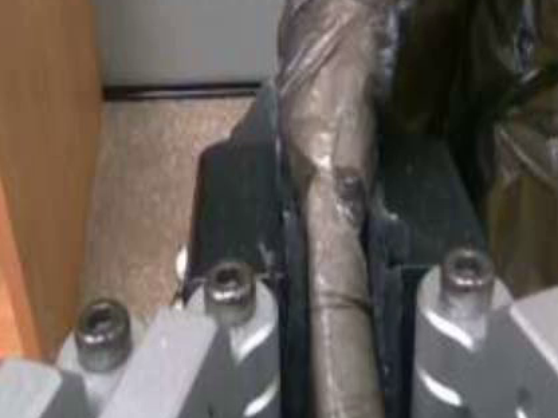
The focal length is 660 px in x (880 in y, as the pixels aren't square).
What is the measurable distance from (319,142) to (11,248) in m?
0.346

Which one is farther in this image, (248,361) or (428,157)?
(428,157)

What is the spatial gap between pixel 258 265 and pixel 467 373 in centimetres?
3.4

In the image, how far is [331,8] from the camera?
0.439 ft

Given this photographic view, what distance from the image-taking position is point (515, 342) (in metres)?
0.088

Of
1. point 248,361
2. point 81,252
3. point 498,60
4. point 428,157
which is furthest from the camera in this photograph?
point 81,252

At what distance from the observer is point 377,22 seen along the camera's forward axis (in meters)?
0.133

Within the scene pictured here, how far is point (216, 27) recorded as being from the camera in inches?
28.47

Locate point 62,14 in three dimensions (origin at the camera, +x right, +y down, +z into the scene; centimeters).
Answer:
(-17.8, -12.0, 52.9)

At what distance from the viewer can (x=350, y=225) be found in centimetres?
11.5

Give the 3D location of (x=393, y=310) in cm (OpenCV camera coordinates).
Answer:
(1.8, 1.2, 11.0)

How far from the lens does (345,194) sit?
117mm

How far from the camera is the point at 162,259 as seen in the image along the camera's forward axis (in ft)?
2.094

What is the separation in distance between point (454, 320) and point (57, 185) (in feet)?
1.532

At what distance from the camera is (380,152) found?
127mm

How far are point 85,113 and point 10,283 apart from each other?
22.1cm

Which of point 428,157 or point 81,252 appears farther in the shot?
point 81,252

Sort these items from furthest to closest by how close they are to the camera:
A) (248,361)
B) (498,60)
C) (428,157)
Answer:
(498,60) > (428,157) > (248,361)

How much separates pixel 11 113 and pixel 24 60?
0.037m

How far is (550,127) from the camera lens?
0.203 m

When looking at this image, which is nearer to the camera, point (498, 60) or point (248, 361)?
point (248, 361)

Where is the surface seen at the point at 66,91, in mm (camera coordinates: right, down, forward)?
(-180, -74, 550)

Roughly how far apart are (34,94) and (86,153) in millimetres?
179
